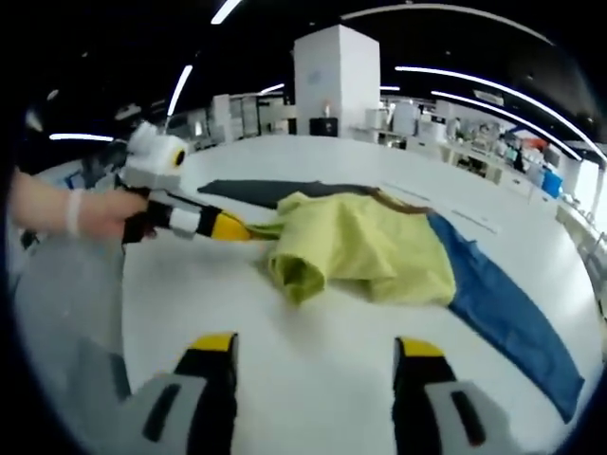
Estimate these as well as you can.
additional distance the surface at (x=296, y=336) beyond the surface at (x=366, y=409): 6cm
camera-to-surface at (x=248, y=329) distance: 17cm
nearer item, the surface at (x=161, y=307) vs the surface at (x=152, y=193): the surface at (x=152, y=193)
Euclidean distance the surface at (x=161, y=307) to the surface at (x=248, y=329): 13cm
